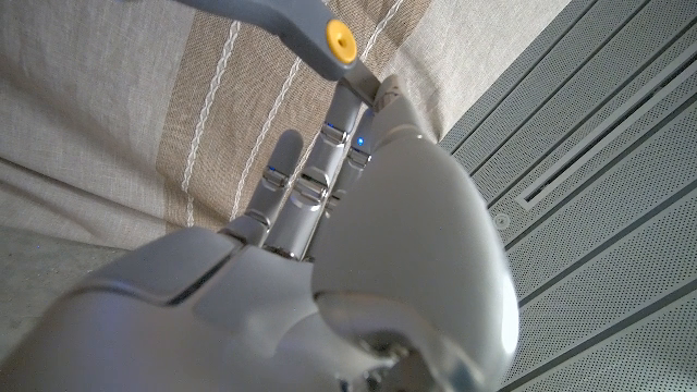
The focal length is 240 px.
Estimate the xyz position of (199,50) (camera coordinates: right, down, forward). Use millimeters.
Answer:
(-252, -234, 398)

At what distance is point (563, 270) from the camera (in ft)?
3.140

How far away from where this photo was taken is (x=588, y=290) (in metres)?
0.895

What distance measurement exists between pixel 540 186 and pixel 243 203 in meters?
1.208

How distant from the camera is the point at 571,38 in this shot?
113.1cm

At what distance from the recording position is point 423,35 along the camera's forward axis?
0.479 m

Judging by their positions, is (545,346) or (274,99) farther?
(545,346)

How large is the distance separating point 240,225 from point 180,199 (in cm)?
55.6

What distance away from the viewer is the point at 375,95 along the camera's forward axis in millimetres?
116

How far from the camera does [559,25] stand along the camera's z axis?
3.870 feet

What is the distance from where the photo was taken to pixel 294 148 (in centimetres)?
13.7

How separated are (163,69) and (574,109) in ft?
4.772

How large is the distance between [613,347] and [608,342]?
1.7 centimetres

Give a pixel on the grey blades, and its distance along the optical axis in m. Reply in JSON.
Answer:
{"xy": [273, 16], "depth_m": 0.072}

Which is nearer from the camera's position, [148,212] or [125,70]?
[125,70]

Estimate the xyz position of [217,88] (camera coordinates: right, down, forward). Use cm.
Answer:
(-24.6, -19.4, 43.9)

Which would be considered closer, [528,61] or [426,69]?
[426,69]

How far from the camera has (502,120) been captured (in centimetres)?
125.4
